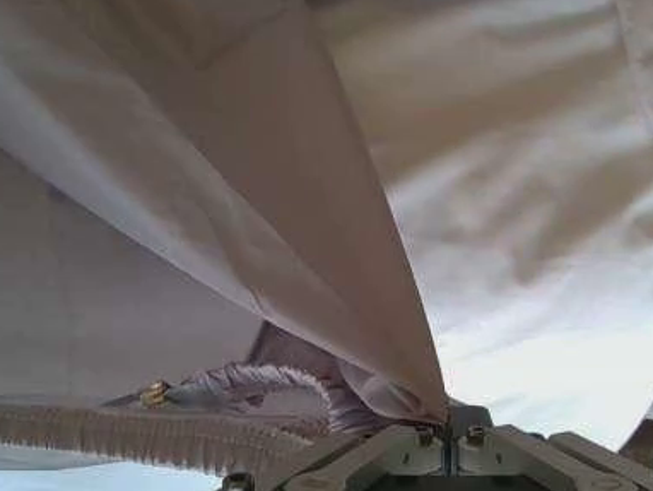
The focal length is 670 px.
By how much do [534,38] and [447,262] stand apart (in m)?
0.165

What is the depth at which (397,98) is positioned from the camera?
39.1cm

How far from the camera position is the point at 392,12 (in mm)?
418

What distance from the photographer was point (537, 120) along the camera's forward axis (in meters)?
0.389

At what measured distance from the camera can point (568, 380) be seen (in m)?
0.365

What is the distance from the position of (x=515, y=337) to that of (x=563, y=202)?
83mm

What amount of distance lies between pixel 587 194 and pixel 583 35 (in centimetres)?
11.4

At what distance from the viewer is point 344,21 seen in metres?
0.413

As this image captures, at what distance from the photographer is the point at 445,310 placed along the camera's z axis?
350 millimetres

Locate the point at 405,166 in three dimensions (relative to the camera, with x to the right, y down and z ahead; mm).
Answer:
(45, -44, 372)

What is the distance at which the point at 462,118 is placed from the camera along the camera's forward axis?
1.270 feet

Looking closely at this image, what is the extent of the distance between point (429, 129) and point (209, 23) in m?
0.133

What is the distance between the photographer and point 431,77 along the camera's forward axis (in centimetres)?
39.9

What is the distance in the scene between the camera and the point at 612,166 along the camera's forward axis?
0.379 m

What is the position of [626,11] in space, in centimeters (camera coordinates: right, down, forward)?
(19.7, -15.5, 42.4)

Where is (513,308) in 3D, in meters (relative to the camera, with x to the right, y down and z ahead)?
(0.102, 0.034, 0.356)

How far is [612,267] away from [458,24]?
178 mm

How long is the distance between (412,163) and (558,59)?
0.124 meters
